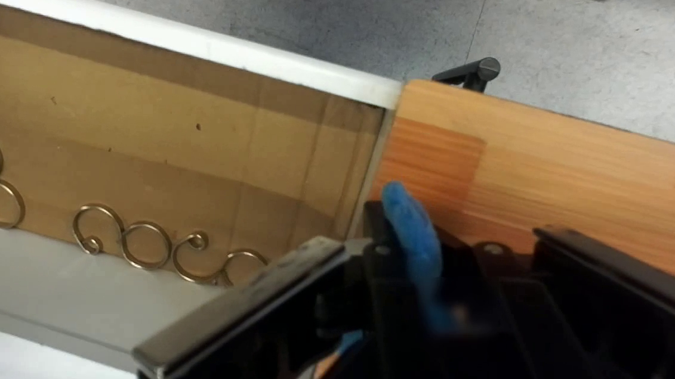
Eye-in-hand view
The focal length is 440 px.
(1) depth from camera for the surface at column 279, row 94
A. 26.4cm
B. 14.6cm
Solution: A
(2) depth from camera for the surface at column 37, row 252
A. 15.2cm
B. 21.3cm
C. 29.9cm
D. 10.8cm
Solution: C
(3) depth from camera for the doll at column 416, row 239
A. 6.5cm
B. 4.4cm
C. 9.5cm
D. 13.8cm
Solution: D
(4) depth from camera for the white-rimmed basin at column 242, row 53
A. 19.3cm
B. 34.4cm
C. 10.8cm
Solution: A
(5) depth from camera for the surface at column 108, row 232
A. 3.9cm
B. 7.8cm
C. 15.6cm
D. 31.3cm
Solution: D
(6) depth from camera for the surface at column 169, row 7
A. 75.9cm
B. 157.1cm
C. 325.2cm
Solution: A
